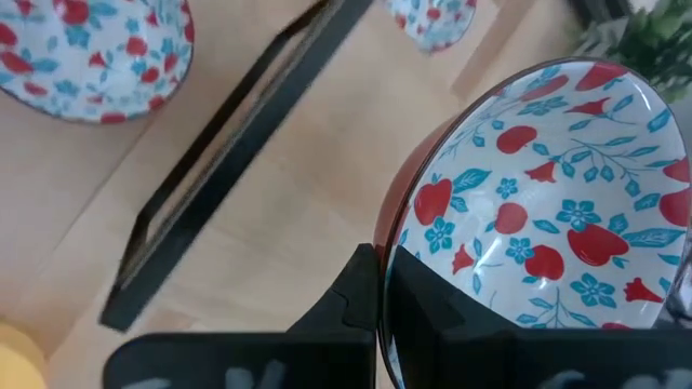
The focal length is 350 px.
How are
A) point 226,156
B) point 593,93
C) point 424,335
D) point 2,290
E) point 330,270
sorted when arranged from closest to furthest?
point 424,335 → point 593,93 → point 226,156 → point 330,270 → point 2,290

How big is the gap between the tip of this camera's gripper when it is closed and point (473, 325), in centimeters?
5.1

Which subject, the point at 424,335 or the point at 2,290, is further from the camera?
the point at 2,290

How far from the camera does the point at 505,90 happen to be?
0.10 meters

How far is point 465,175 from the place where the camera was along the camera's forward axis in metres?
0.14

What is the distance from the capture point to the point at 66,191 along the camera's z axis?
261mm

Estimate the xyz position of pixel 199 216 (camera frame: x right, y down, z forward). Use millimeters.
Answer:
(-60, 9, 143)

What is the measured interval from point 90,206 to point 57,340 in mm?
110

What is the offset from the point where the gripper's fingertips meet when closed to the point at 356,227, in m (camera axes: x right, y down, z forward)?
(-0.004, 0.001, 0.108)

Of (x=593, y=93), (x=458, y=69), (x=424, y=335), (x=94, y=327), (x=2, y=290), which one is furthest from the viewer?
(x=458, y=69)

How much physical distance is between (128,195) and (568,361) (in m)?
0.32

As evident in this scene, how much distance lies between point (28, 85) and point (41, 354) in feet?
0.67

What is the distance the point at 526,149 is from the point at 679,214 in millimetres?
58

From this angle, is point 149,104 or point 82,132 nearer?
point 149,104

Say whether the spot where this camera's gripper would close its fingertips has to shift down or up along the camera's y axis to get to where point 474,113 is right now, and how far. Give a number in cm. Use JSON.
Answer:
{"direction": "up", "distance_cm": 4.1}

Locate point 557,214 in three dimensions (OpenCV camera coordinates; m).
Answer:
(0.089, 0.008, 0.146)

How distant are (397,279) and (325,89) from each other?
13.6 centimetres

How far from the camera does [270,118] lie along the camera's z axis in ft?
0.49

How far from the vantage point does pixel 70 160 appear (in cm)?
25.9

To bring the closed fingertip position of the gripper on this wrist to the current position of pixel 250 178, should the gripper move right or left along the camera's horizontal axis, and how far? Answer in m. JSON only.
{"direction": "left", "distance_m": 0.060}

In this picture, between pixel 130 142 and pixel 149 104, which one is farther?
pixel 130 142

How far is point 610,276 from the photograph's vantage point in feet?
0.46

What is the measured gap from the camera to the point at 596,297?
140mm

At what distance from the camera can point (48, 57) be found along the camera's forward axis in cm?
23.2

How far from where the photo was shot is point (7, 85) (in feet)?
0.65

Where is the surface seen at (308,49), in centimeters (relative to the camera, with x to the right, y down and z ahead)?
(-1.6, -6.4, 15.2)

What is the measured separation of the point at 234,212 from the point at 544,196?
0.15m
